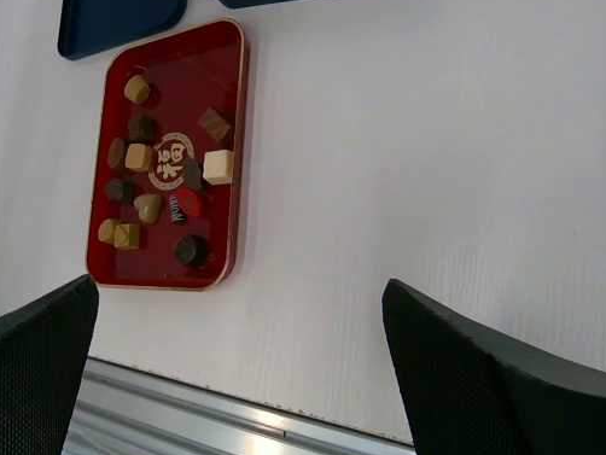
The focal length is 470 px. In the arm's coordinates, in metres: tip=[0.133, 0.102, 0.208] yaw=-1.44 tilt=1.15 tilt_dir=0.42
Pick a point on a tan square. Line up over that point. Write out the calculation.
Tan square: pixel (139, 153)
Going straight down, the gripper lands at: (401, 310)
Offset right in the picture ≈ -0.232 m
Offset up in the picture ≈ 0.147 m
Picture right, in the arm's axes = (cos(yaw), sin(yaw)) = (cos(-1.44), sin(-1.44)) = (0.130, -0.991)
Picture up, in the arm's axes = (-sin(yaw), cos(yaw)) = (0.991, 0.130)
Move = offset right × picture right + offset up × picture up = -0.232 × (0.130, -0.991) + 0.147 × (0.991, 0.130) = (0.116, 0.249) m
New position = tip + move = (0.133, 0.102) + (0.116, 0.249) = (0.249, 0.351) m
Distance to move = √(0.116² + 0.249²) = 0.275 m
Lined up before moving (within 0.02 m)? 0.275 ≥ 0.02, so no
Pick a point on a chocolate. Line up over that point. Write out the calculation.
Chocolate: pixel (192, 250)
Going straight down, the gripper lands at: (401, 310)
Offset right in the picture ≈ -0.164 m
Offset up in the picture ≈ 0.050 m
Picture right, in the arm's axes = (cos(yaw), sin(yaw)) = (cos(-1.44), sin(-1.44)) = (0.130, -0.991)
Picture up, in the arm's axes = (-sin(yaw), cos(yaw)) = (0.991, 0.130)
Move = offset right × picture right + offset up × picture up = -0.164 × (0.130, -0.991) + 0.050 × (0.991, 0.130) = (0.028, 0.169) m
New position = tip + move = (0.133, 0.102) + (0.028, 0.169) = (0.161, 0.271) m
Distance to move = √(0.028² + 0.169²) = 0.171 m
Lined up before moving (within 0.02 m)? 0.171 ≥ 0.02, so no
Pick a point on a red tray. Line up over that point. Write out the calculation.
Red tray: pixel (194, 69)
Going straight down, the gripper lands at: (401, 310)
Offset right in the picture ≈ -0.178 m
Offset up in the picture ≈ 0.225 m
Picture right, in the arm's axes = (cos(yaw), sin(yaw)) = (cos(-1.44), sin(-1.44)) = (0.130, -0.991)
Picture up, in the arm's axes = (-sin(yaw), cos(yaw)) = (0.991, 0.130)
Move = offset right × picture right + offset up × picture up = -0.178 × (0.130, -0.991) + 0.225 × (0.991, 0.130) = (0.200, 0.206) m
New position = tip + move = (0.133, 0.102) + (0.200, 0.206) = (0.333, 0.308) m
Distance to move = √(0.200² + 0.206²) = 0.287 m
Lined up before moving (within 0.02 m)? 0.287 ≥ 0.02, so no
